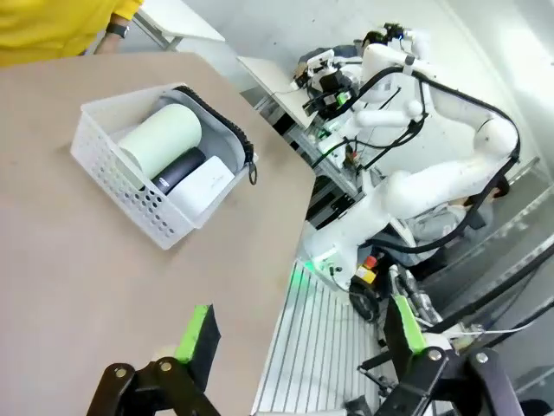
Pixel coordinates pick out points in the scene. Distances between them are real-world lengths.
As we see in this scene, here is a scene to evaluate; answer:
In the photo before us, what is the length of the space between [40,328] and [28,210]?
0.132 metres

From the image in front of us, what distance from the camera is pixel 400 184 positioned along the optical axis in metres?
0.793

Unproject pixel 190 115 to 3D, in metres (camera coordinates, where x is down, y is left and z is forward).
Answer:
(-0.162, 0.141, 0.439)

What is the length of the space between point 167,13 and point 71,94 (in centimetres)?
93.3

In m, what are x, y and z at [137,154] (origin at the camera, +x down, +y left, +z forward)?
(-0.085, 0.181, 0.353)

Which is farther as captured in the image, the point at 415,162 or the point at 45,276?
the point at 415,162

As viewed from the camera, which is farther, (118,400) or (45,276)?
(45,276)

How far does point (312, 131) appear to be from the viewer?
2040 mm

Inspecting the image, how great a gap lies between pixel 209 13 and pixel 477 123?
10.857ft

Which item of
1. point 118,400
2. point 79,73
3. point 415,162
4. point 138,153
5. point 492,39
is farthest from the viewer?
point 415,162

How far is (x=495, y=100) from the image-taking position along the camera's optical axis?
2.707 metres

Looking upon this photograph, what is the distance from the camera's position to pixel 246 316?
1.398ft

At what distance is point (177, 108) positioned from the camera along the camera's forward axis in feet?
1.407

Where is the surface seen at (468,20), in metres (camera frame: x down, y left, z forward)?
(-2.163, -1.976, 2.413)

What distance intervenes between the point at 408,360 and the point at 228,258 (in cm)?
39.8

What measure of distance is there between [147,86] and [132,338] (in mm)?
525

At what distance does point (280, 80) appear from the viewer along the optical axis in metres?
2.112

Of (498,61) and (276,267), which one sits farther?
(498,61)

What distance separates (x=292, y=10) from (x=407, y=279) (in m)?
3.086

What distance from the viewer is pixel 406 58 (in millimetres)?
754

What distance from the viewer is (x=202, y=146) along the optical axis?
505 mm

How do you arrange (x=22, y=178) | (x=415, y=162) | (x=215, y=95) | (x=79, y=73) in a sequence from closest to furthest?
(x=22, y=178) → (x=79, y=73) → (x=215, y=95) → (x=415, y=162)

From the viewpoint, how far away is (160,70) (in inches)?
26.09
